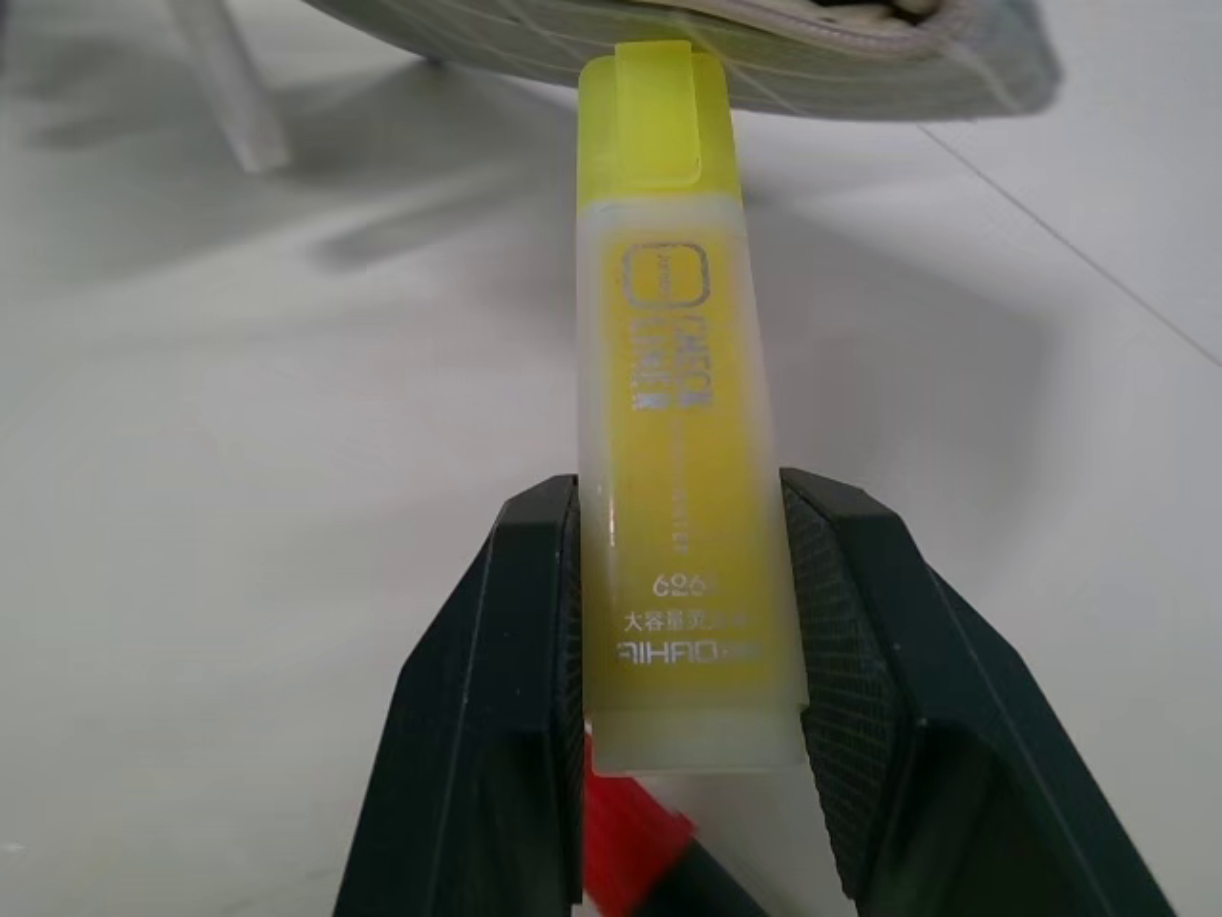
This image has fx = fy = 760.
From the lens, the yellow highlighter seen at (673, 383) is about 9.1cm away.
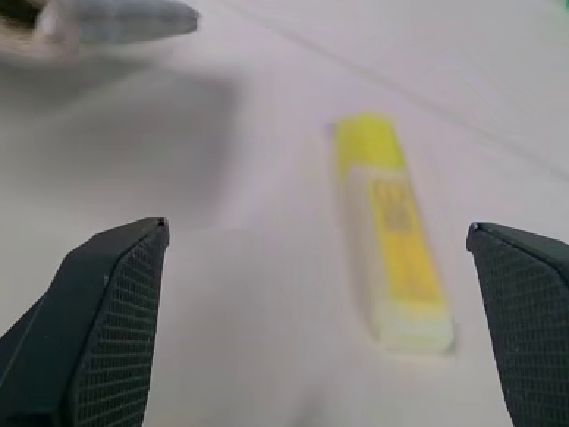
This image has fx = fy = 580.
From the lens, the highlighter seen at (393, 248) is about 19.4cm away.
